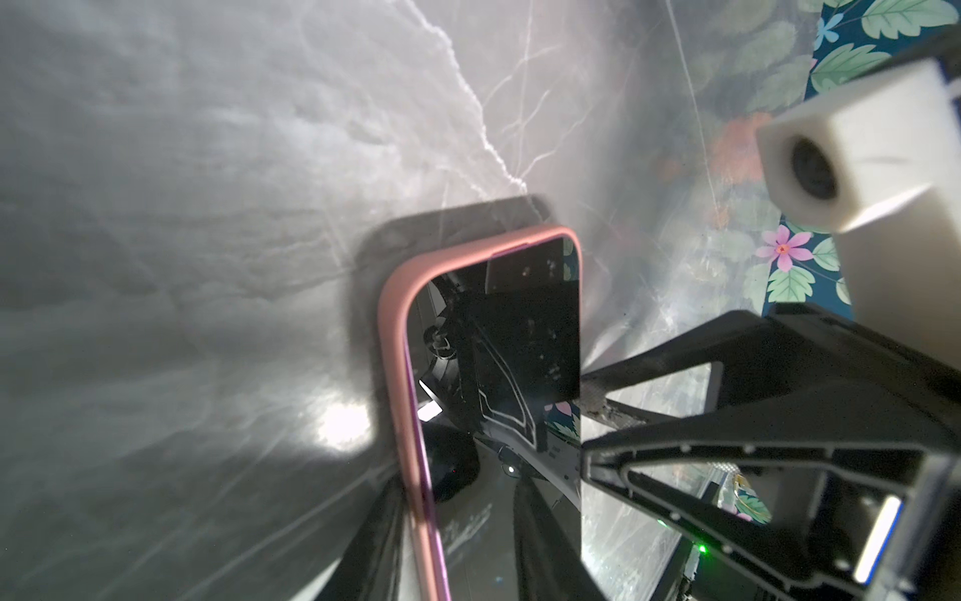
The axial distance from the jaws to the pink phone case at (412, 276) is 1.1 centimeters.
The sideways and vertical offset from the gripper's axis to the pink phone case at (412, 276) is 1.1 centimeters to the left and 5.8 centimeters up.
